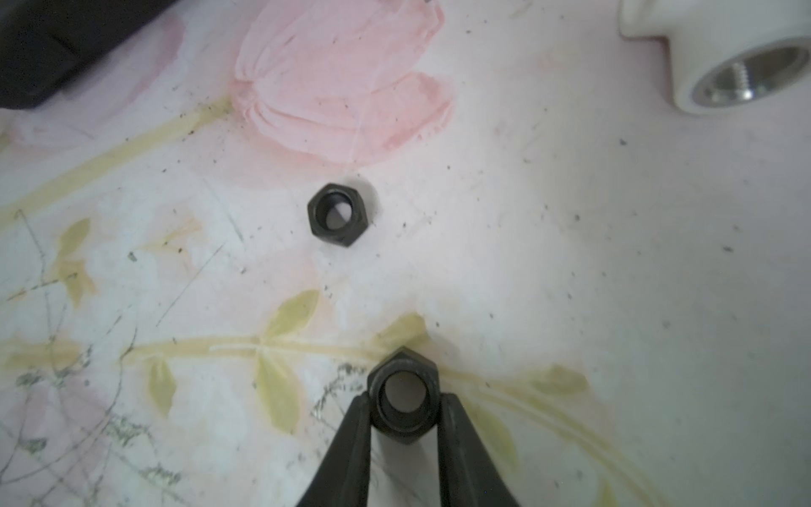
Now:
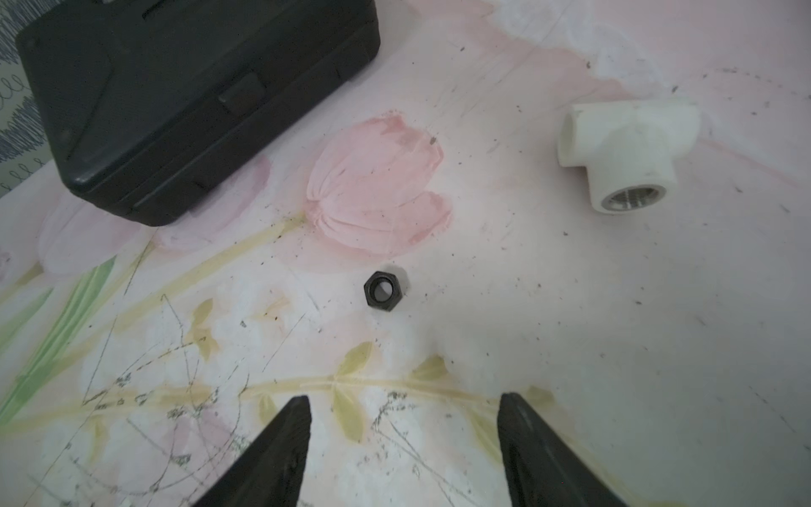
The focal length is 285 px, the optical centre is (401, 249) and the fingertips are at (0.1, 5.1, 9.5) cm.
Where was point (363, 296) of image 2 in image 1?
[307, 221]
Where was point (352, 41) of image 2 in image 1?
out of view
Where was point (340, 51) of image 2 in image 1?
out of view
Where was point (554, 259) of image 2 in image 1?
[603, 179]
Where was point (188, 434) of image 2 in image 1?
[45, 410]
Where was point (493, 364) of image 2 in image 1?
[499, 331]
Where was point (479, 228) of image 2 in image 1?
[491, 129]
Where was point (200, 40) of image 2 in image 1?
out of view
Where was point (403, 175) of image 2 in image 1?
[381, 46]
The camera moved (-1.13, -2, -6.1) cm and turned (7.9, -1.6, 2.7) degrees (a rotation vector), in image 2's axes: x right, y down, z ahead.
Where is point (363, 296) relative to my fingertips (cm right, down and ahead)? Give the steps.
Match in image 1: (307, 221)
Lens distortion: small
With the camera's turn undone = (307, 221) rotated by (-7.9, 1.6, -2.7) degrees = (316, 265)
Disparity in x = 316 - 363 = -47 px
Pixels from centre = 316 - 401 = -85 px
Depth = (focal length * move right - pixels from centre * move ahead) / disparity = (285 * (-1.13) - (-85) * (-6.1)) / (-47) = (-322.05 - 518.5) / (-47) = -840.55 / (-47) = 17.9 cm
Right of the camera ≈ -2.4 cm
Down from the camera ≈ 2.7 cm
From the fingertips = (right, down, depth) - fingertips = (-2.4, 2.7, 17.9) - (0.1, 5.1, 9.5) = (-2.5, -2.4, 8.4) cm
Between the fingers? no
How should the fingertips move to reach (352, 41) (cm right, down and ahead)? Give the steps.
Match in image 1: out of view, so can't triangulate
Estimated depth ≈ 22.4 cm
Right of the camera ≈ -3.9 cm
Down from the camera ≈ -15.3 cm
From the fingertips = (right, down, depth) - fingertips = (-3.9, -15.3, 22.4) - (0.1, 5.1, 9.5) = (-4.0, -20.4, 12.9) cm
Between the fingers? no
